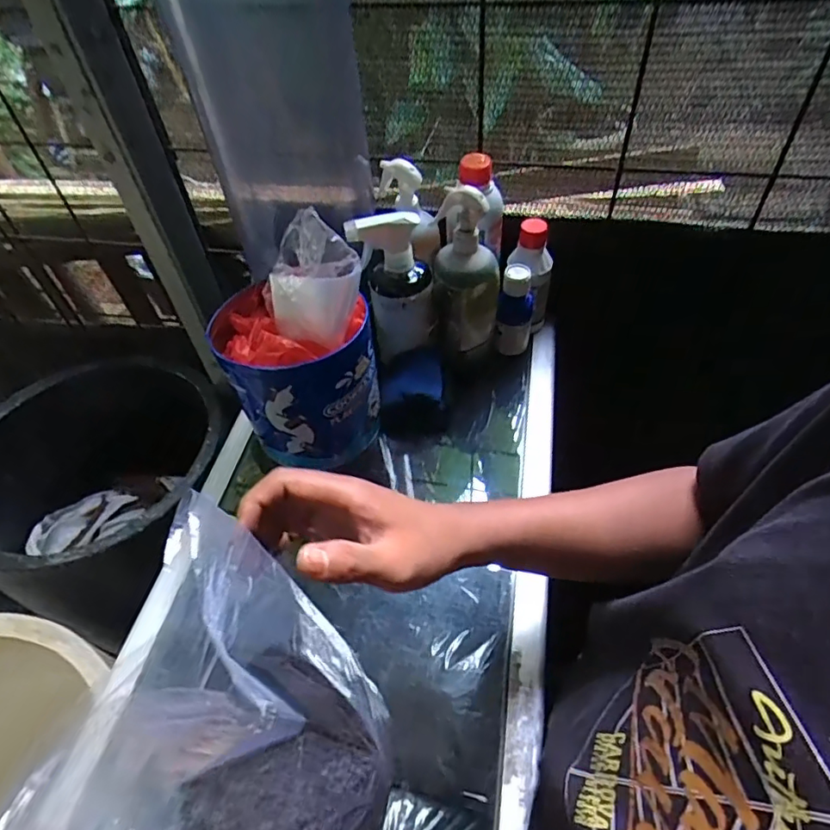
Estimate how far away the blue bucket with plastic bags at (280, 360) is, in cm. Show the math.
Edges: (303, 208), (303, 468)
Actual size ≈ 26.6 cm
Size in pixels = 468 − 208 = 260 px
Focal length ≈ 540 px
Distance = focal length × actual size / size in pixels = 540 × 26.6 / 260 = 55.2 cm
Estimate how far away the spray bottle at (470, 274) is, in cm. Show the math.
Edges: (466, 186), (465, 364)
Actual size ≈ 19.8 cm
Size in pixels = √((466 − 465)² + (364 − 186)²) = 178 px
Distance = focal length × actual size / size in pixels = 540 × 19.8 / 178 = 60.1 cm
